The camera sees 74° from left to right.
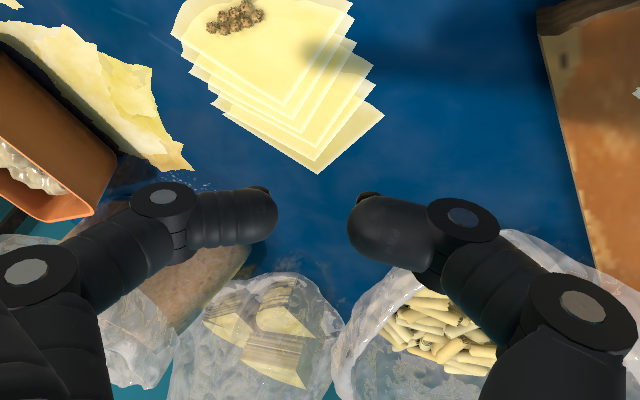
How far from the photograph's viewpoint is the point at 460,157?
0.237 metres

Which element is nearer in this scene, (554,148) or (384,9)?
(384,9)

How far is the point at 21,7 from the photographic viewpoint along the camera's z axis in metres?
0.238

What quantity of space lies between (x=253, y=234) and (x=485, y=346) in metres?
0.312

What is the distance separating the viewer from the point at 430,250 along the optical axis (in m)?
0.110

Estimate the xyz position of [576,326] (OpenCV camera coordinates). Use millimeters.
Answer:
(51, 25, 84)

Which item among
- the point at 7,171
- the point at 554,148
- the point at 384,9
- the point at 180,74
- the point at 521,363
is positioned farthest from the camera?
the point at 7,171

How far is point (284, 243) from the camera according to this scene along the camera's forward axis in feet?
1.205

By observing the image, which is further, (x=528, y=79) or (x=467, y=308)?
(x=528, y=79)

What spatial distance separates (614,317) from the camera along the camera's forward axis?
0.286ft

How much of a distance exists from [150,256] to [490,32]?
16.0 cm

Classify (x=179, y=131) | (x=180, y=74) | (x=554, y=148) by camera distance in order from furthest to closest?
(x=179, y=131) > (x=180, y=74) > (x=554, y=148)

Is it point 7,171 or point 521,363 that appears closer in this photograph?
point 521,363

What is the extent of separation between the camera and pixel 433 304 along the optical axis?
32.8 cm

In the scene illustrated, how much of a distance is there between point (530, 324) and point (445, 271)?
0.93 inches

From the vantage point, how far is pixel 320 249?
358 millimetres

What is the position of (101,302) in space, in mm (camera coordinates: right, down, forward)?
(-46, 22, 90)

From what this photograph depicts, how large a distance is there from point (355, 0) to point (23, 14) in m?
0.194

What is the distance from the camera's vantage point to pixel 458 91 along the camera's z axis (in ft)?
0.671

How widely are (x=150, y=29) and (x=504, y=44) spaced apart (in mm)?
176

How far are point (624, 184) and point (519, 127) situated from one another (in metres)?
0.052

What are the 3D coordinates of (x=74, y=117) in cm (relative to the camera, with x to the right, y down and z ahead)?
(-17.4, -5.8, 30.2)

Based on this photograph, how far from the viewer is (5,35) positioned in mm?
259
